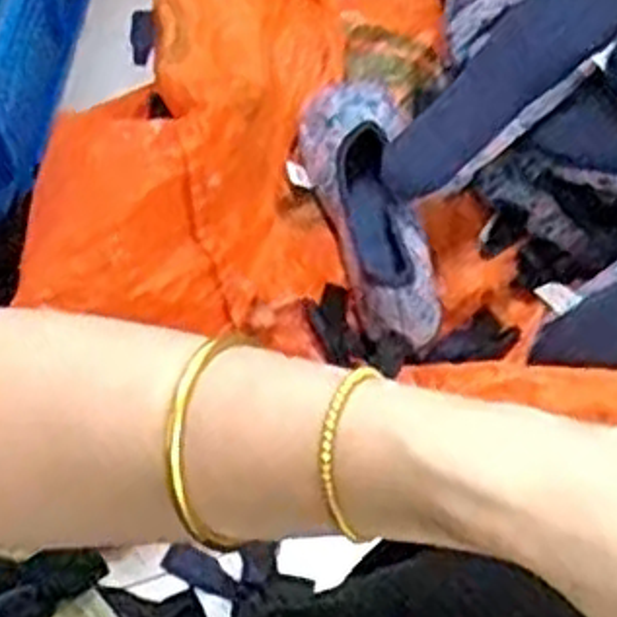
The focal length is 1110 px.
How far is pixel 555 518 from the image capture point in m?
0.25

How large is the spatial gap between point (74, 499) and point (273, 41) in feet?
2.47

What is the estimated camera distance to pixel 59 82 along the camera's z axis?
1.07 m

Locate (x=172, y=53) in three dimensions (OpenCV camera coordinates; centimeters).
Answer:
(-11.1, -20.7, 89.0)

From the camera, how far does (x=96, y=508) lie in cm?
32.2

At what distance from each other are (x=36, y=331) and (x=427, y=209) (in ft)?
2.16

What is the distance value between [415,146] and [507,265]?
0.427ft

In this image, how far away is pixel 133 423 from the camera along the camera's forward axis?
308mm

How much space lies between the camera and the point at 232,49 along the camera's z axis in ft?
3.11

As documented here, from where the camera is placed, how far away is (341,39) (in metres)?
1.05

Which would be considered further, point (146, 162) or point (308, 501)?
point (146, 162)

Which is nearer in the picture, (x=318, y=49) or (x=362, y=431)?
(x=362, y=431)

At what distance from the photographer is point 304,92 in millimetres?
1021

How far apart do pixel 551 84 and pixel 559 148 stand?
0.05 meters

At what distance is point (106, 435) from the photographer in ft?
1.01

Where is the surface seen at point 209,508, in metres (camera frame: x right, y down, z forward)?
(-0.027, 0.054, 0.302)

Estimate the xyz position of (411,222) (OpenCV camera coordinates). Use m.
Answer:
(0.086, -0.072, 0.921)

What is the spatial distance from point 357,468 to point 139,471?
0.232ft

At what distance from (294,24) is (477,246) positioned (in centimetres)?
28.5

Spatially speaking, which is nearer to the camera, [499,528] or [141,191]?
[499,528]

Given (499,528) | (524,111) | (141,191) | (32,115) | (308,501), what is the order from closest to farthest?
(499,528) → (308,501) → (141,191) → (524,111) → (32,115)

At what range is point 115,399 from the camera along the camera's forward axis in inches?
12.20

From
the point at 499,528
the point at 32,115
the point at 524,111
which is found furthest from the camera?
the point at 32,115
